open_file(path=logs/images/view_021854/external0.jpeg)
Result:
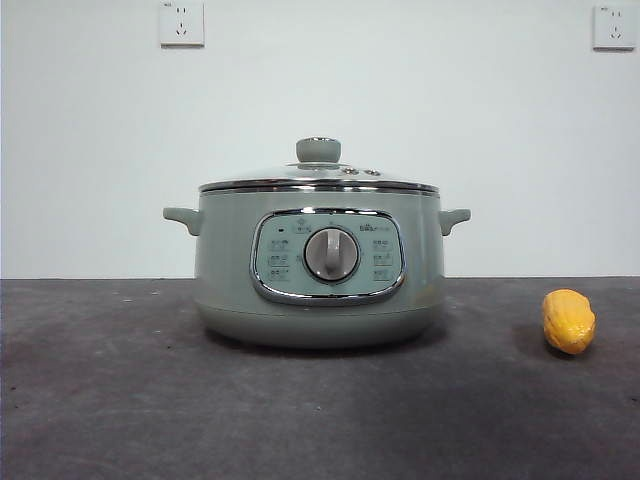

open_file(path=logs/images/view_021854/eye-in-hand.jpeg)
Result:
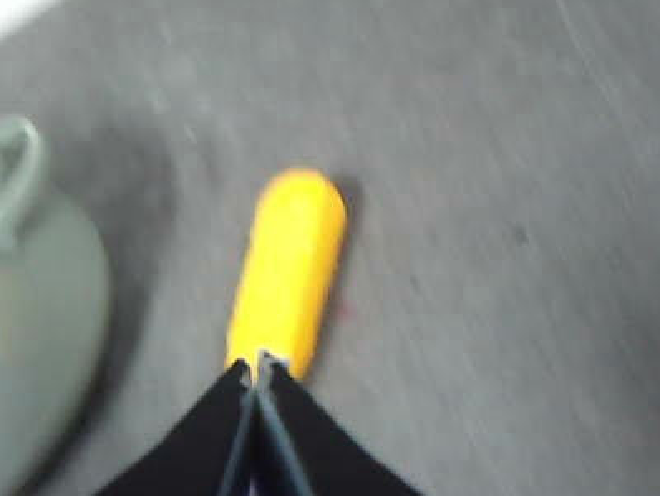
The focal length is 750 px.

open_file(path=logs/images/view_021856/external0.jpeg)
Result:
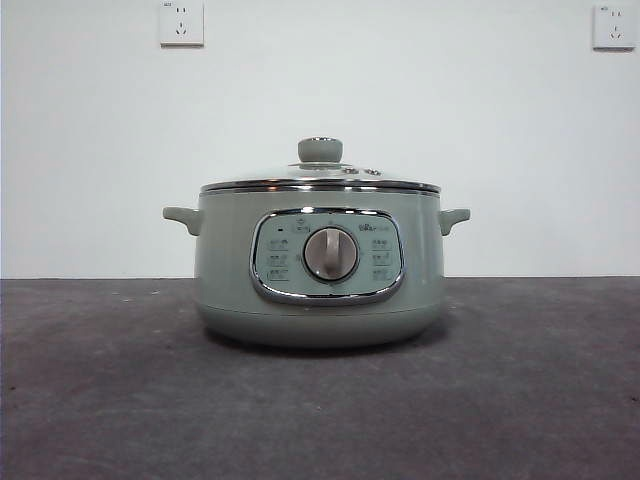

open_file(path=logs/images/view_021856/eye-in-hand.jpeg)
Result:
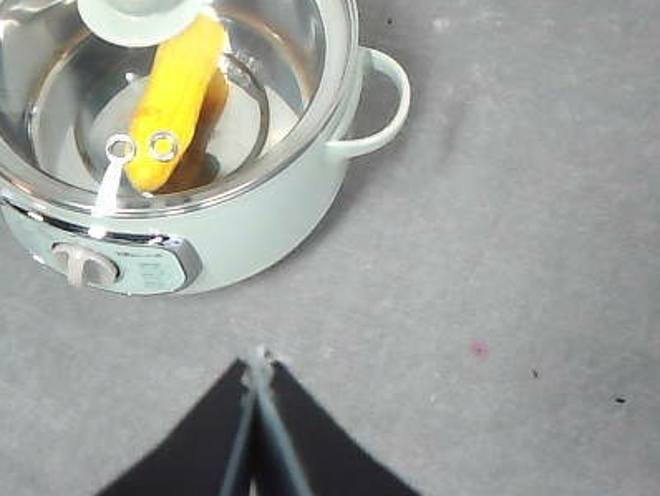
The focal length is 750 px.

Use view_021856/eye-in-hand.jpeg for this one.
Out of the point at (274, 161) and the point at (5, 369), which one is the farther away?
The point at (5, 369).
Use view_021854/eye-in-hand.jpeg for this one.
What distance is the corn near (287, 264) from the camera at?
35.5 cm.
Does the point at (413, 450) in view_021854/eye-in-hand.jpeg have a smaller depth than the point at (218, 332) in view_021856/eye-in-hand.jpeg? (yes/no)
Yes.
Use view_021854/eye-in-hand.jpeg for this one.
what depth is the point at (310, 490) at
8.6 cm.
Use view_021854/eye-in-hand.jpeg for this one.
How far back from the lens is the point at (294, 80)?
48.0 cm.
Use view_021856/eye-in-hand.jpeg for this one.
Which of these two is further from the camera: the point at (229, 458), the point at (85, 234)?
The point at (85, 234).
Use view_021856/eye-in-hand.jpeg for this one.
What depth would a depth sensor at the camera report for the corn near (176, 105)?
46.1 cm.
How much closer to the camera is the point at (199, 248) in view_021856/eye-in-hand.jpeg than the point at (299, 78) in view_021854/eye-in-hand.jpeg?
6.4 cm.
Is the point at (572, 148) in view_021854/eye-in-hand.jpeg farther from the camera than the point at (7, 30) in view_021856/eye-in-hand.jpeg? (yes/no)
No.
